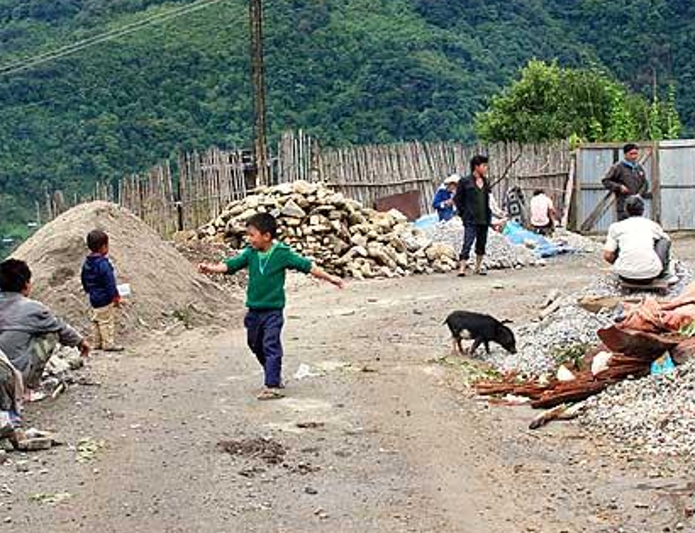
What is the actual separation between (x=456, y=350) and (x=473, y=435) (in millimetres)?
3762

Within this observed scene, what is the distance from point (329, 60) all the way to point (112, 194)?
1001 inches

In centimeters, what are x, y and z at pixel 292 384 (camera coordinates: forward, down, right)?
(1066, 97, -46)

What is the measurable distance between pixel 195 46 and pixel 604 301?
3718cm

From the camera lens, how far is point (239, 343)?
543 inches

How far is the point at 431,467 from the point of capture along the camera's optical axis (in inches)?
309

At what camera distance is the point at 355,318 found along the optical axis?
50.9 feet

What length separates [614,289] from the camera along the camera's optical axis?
517 inches

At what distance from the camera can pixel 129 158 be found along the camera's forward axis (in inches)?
1598

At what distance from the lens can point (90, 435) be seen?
8914 millimetres

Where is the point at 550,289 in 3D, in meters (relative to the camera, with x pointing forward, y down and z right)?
(17.19, 0.30, 2.68)

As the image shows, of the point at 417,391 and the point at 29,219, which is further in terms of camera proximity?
the point at 29,219

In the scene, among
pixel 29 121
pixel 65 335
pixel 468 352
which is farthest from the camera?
pixel 29 121

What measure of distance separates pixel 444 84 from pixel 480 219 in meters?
31.8

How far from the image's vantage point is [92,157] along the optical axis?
133ft

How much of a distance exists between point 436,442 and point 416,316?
6.75 metres

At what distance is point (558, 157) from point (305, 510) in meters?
21.6

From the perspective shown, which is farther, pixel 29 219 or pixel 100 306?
pixel 29 219

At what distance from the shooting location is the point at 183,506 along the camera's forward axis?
696 cm

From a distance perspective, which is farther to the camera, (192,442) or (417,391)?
(417,391)

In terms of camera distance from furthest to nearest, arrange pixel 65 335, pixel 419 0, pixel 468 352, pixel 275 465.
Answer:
pixel 419 0
pixel 468 352
pixel 65 335
pixel 275 465

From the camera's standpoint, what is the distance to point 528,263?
846 inches

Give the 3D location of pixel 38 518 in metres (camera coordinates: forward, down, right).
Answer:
(6.81, 1.34, -1.65)
